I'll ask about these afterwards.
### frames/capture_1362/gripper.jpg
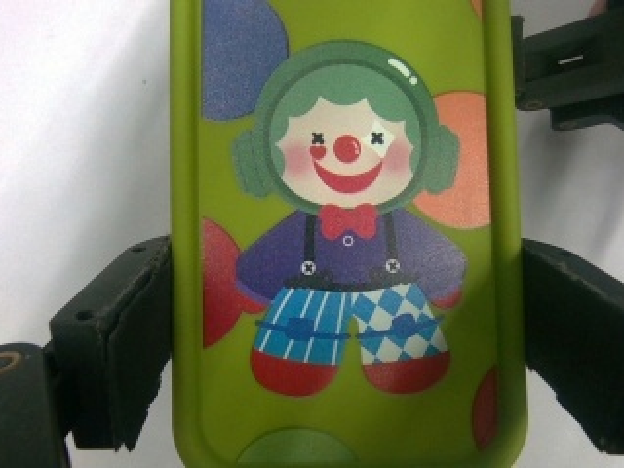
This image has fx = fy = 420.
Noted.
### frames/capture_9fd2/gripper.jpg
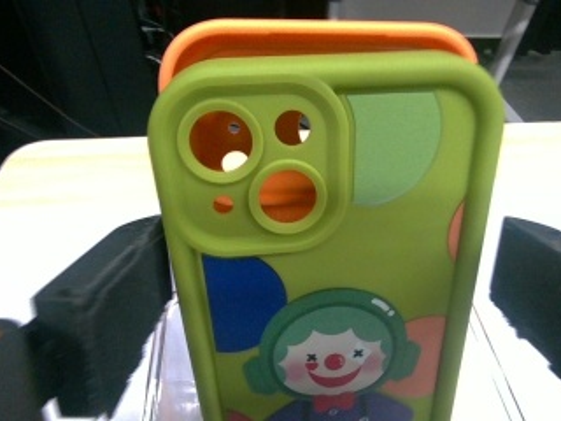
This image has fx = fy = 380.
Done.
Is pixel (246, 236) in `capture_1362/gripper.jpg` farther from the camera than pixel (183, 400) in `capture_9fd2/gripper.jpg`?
no
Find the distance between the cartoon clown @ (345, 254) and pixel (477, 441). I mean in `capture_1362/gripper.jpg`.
4.6 cm
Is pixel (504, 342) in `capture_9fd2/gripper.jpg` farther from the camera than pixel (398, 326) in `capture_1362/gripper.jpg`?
yes
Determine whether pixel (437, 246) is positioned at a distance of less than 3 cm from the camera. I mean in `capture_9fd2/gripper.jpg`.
no
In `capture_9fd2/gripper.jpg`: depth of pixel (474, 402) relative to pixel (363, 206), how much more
9.3 cm
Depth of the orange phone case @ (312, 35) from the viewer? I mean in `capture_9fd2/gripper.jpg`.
8.5 cm
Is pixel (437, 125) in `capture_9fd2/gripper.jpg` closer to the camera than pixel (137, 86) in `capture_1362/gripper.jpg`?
yes
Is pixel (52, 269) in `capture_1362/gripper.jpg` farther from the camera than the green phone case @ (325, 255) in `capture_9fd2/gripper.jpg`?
yes
